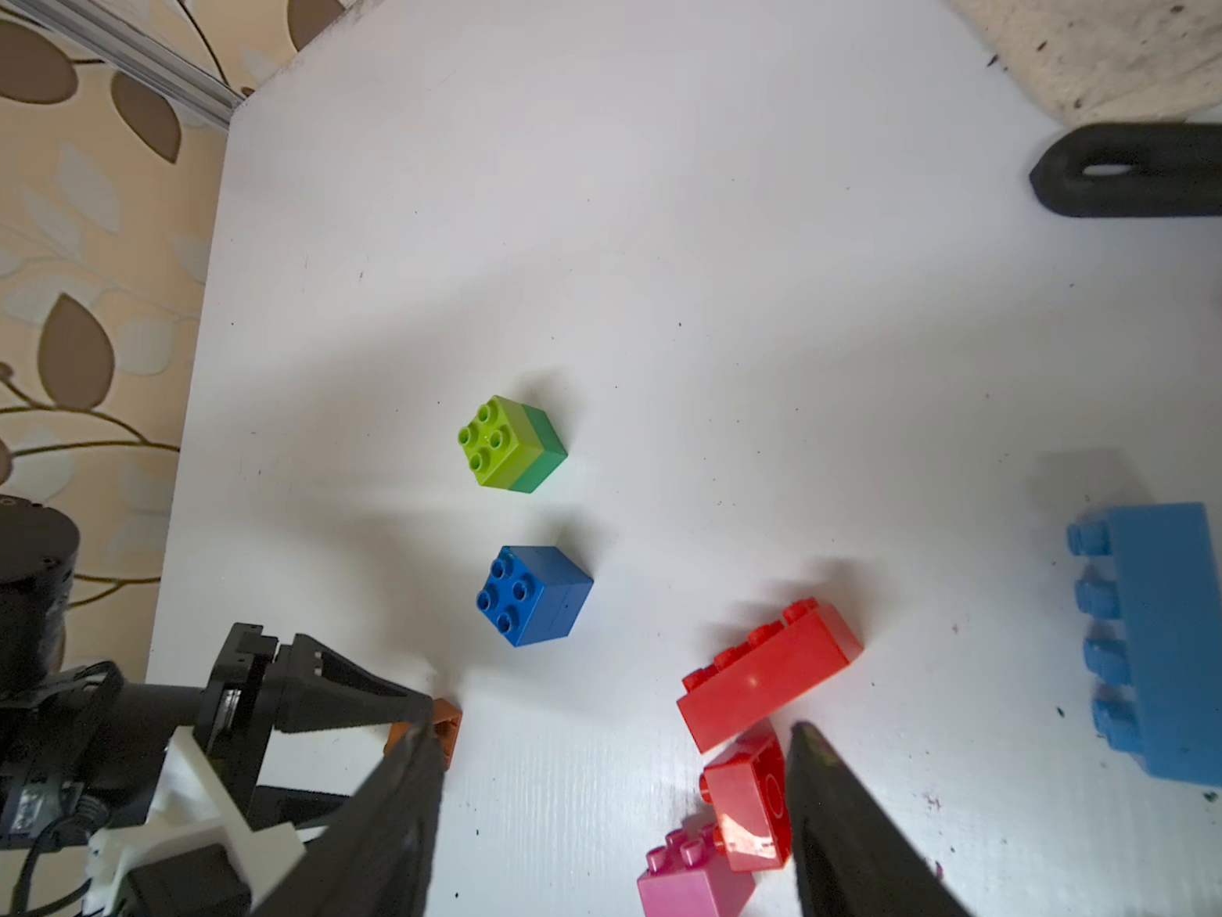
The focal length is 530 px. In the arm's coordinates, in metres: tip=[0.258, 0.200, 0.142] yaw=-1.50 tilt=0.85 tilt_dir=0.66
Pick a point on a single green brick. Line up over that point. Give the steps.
Single green brick: pixel (543, 459)
Where the gripper would land: (777, 676)
Gap right in the picture ≈ -0.118 m
Gap up in the picture ≈ 0.087 m
Picture right, in the arm's axes = (cos(yaw), sin(yaw)) = (cos(-1.50), sin(-1.50)) = (0.071, -0.997)
Picture up, in the arm's axes = (-sin(yaw), cos(yaw)) = (0.997, 0.071)
Move = gap right × picture right + gap up × picture up = -0.118 × (0.071, -0.997) + 0.087 × (0.997, 0.071) = (0.078, 0.124) m
Target = tip + move = (0.258, 0.200) + (0.078, 0.124) = (0.336, 0.324) m
Distance to move = √(0.078² + 0.124²) = 0.146 m
Already lined up (within 0.02 m)? 0.146 ≥ 0.02, so no
